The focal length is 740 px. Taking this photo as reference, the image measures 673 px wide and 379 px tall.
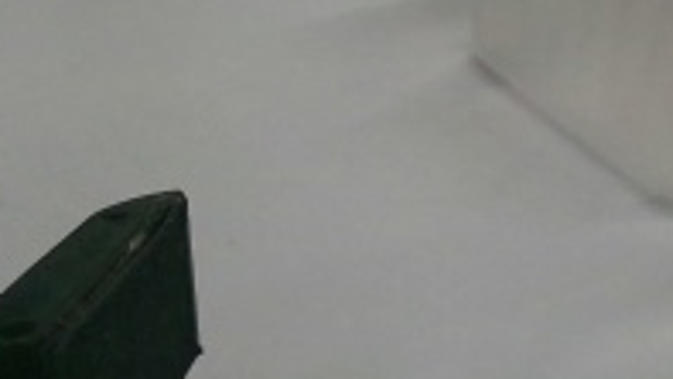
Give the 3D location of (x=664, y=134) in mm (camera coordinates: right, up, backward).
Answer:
(107, 18, -234)

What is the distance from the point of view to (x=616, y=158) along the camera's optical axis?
0.850 ft

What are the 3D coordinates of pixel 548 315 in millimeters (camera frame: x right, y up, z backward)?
(63, -37, -215)

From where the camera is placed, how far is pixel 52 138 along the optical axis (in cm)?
28.4

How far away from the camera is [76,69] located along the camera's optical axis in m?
0.317

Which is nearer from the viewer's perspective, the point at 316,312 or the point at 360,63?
the point at 316,312

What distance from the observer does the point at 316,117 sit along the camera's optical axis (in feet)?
0.950

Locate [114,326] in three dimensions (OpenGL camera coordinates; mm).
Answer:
(-21, -13, -74)

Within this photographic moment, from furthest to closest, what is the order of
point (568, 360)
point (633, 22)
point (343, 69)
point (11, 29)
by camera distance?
point (11, 29), point (343, 69), point (633, 22), point (568, 360)

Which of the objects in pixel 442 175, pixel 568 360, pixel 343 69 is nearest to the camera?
pixel 568 360

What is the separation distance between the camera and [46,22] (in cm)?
34.7

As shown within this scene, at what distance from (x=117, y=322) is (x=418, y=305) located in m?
0.153

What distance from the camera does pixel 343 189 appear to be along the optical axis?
259 millimetres

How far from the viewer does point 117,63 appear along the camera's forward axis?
32.1 cm

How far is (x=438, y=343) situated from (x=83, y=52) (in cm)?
20.7

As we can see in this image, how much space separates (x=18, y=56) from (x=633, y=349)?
0.883 feet

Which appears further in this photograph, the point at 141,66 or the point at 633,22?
the point at 141,66

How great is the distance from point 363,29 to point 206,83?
3.04 inches

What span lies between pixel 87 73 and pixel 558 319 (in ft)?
0.703

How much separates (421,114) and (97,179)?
0.122m

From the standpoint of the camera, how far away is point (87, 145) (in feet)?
0.920

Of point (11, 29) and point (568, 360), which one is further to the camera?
point (11, 29)

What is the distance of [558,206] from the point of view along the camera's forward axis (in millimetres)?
249
